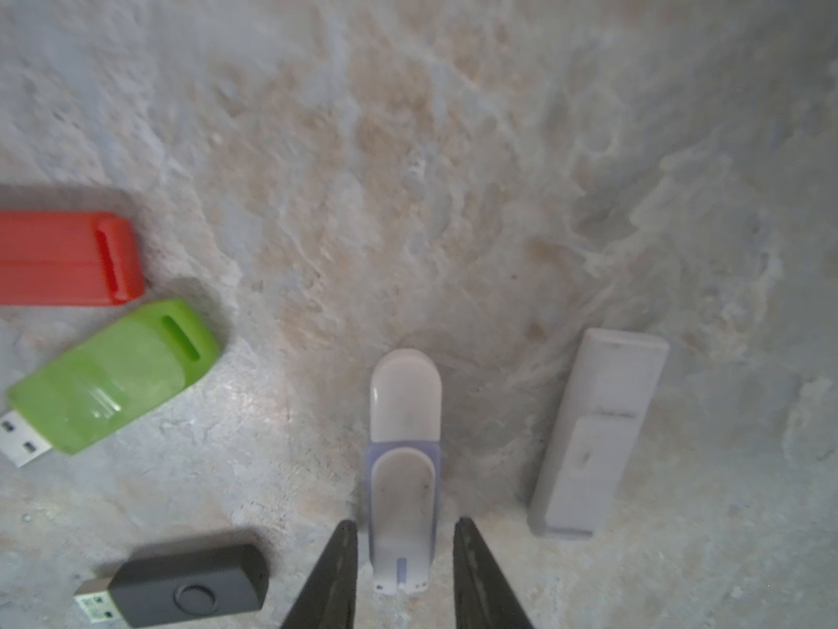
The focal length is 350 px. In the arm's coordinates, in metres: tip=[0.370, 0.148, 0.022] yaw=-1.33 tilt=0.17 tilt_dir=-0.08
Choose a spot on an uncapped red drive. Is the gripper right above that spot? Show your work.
Uncapped red drive: at (25, 256)
Where the gripper would land: (406, 535)
Error right in the image ≈ -0.074 m
Error up in the image ≈ 0.070 m
Image right, in the arm's axes = (cos(yaw), sin(yaw)) = (cos(-1.33), sin(-1.33)) = (0.238, -0.971)
Image up, in the arm's axes = (-sin(yaw), cos(yaw)) = (0.971, 0.238)
Move = error right × image right + error up × image up = -0.074 × (0.238, -0.971) + 0.070 × (0.971, 0.238) = (0.050, 0.089) m
New position = tip + move = (0.370, 0.148) + (0.050, 0.089) = (0.420, 0.237) m
Length of the move = √(0.050² + 0.089²) = 0.102 m
Lined up (within 0.02 m)? 0.102 ≥ 0.02, so no
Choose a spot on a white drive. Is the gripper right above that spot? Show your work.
White drive: at (404, 464)
Where the gripper would land: (406, 535)
Error right in the image ≈ -0.001 m
Error up in the image ≈ 0.024 m
Image right, in the arm's axes = (cos(yaw), sin(yaw)) = (cos(-1.33), sin(-1.33)) = (0.238, -0.971)
Image up, in the arm's axes = (-sin(yaw), cos(yaw)) = (0.971, 0.238)
Move = error right × image right + error up × image up = -0.001 × (0.238, -0.971) + 0.024 × (0.971, 0.238) = (0.023, 0.007) m
New position = tip + move = (0.370, 0.148) + (0.023, 0.007) = (0.393, 0.155) m
Length of the move = √(0.023² + 0.007²) = 0.024 m
Lined up (within 0.02 m)? 0.024 ≥ 0.02, so no
